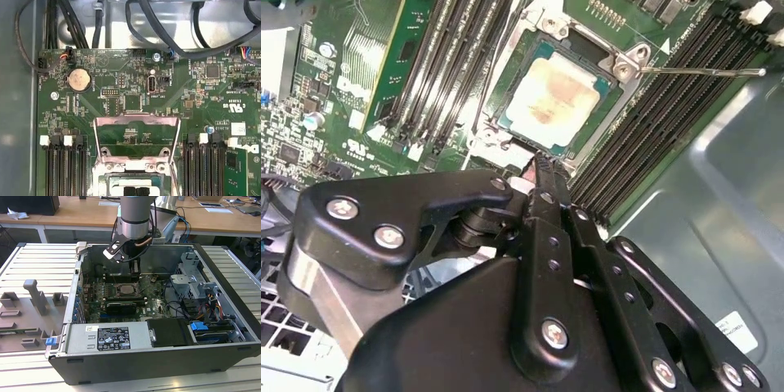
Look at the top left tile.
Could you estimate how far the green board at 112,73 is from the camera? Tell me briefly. I'd estimate 8.6 inches.
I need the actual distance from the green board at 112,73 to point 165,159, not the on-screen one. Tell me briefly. About 3.6 inches.
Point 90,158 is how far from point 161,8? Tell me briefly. Approximately 6.4 inches.
